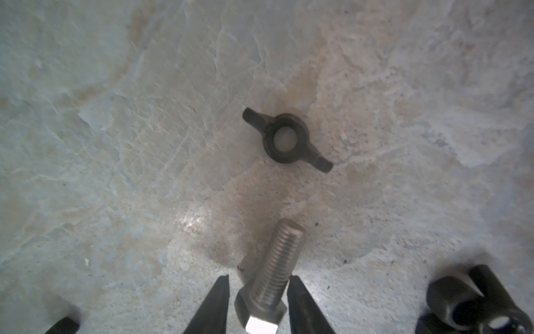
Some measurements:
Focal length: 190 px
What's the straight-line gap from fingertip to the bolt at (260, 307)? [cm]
1.0 cm
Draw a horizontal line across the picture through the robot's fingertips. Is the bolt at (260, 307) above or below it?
below
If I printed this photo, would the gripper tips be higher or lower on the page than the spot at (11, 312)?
higher
